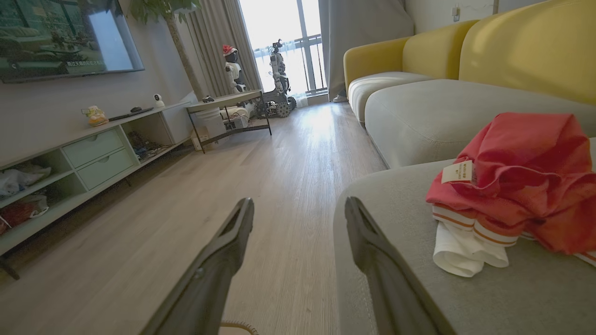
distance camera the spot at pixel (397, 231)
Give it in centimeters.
From the lens, the spot at pixel (397, 231) is about 32.8 cm away.
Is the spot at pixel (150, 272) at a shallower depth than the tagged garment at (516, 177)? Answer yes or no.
No
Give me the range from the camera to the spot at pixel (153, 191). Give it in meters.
The distance from the camera to the spot at pixel (153, 191) is 1.632 m.
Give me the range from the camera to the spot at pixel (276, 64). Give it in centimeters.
Along the camera's viewing axis, the spot at pixel (276, 64) is 313.8 cm out.
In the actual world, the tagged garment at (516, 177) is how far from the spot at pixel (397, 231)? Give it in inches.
The vector from the tagged garment at (516, 177) to the spot at pixel (397, 231) has a length of 6.4 in.
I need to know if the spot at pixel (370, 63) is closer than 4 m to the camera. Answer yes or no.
Yes
